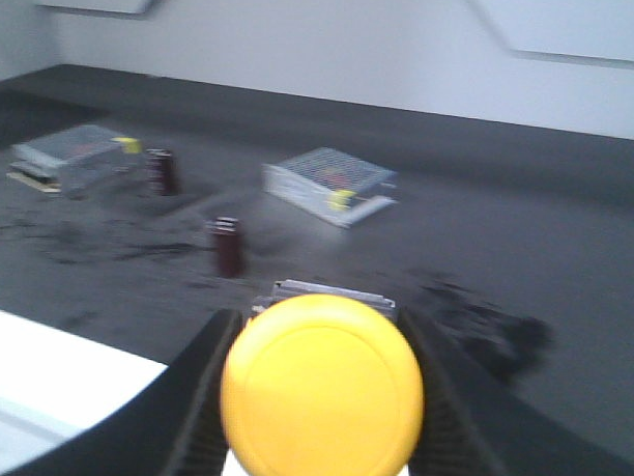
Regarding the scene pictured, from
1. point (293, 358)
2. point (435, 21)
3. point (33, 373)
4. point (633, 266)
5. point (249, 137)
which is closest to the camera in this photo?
point (293, 358)

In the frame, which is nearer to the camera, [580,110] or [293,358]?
[293,358]

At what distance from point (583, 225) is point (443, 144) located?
27.5 cm

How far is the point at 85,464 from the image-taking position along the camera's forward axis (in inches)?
2.52

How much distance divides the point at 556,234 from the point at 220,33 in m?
0.755

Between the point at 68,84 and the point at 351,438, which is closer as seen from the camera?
the point at 351,438

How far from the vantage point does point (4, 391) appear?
347mm

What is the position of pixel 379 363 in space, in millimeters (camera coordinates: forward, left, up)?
(94, -11, -23)

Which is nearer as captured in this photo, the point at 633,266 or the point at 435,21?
the point at 633,266

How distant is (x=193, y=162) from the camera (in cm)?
72.3

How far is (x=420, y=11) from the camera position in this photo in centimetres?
87.7

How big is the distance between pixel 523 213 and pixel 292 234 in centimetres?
28.8

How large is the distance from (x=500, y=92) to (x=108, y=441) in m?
0.951

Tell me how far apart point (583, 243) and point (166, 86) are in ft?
2.699

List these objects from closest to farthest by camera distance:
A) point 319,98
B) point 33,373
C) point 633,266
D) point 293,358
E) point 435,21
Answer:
1. point 293,358
2. point 33,373
3. point 633,266
4. point 435,21
5. point 319,98

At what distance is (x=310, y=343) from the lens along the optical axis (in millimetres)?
95

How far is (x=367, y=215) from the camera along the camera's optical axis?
0.604 metres

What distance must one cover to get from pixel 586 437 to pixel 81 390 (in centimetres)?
33.8

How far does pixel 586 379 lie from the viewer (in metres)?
0.400

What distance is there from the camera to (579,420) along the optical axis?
36.7cm

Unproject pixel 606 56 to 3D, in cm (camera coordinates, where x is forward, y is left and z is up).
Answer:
(80.2, -45.4, 28.5)

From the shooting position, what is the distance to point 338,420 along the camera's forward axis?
93mm

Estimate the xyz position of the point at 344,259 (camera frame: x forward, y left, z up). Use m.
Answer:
(0.525, -0.028, -0.022)
